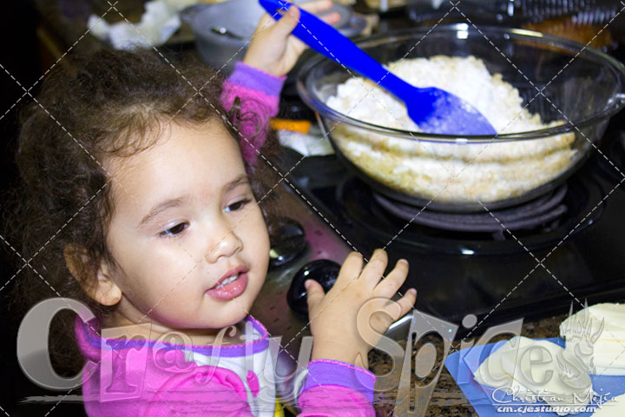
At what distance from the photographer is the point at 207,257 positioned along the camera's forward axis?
0.59 m

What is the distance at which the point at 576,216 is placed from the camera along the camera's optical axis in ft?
2.41

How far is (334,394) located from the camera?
1.87 feet

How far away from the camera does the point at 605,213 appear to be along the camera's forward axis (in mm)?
739

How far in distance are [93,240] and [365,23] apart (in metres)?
0.68

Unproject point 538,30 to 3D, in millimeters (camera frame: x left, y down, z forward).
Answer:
(-378, -297, 1046)

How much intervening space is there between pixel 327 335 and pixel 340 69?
41 centimetres

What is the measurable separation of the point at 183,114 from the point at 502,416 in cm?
40

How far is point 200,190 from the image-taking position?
1.90 ft

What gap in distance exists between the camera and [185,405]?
0.57m

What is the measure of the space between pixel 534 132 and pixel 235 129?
31 cm

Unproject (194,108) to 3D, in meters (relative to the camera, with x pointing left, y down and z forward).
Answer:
(0.12, -0.10, 0.63)

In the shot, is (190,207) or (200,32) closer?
(190,207)

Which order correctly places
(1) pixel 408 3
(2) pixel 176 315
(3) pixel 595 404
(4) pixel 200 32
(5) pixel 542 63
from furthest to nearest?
(1) pixel 408 3
(4) pixel 200 32
(5) pixel 542 63
(2) pixel 176 315
(3) pixel 595 404

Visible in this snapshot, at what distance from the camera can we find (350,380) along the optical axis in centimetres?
58

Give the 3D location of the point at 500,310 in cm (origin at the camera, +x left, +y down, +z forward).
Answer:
(-18, 10, 61)

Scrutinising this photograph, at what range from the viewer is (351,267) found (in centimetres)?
68

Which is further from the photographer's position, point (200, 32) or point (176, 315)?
point (200, 32)

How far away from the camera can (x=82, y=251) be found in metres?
0.62

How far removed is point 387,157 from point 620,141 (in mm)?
373

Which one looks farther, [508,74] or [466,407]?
[508,74]

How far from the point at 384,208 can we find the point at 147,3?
2.94ft

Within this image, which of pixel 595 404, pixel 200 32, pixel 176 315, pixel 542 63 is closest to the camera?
pixel 595 404
